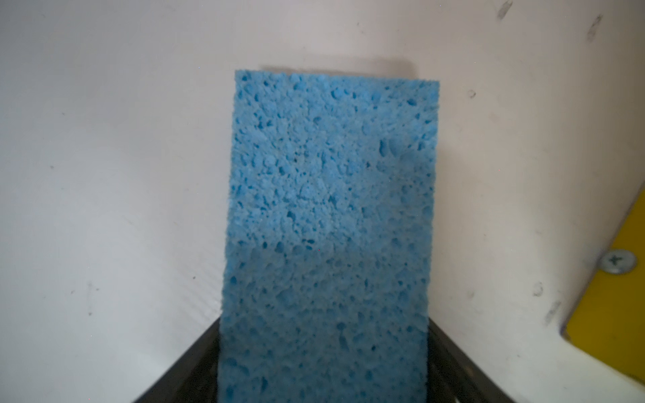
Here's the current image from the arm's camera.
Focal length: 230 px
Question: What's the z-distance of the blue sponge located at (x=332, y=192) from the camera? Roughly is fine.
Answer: 7 cm

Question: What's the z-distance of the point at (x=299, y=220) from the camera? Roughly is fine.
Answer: 7 cm

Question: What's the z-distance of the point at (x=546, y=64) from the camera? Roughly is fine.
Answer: 9 cm

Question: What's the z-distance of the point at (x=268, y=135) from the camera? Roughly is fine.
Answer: 7 cm

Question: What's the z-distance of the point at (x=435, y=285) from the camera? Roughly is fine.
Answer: 9 cm

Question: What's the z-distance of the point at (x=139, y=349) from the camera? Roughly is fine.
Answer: 9 cm

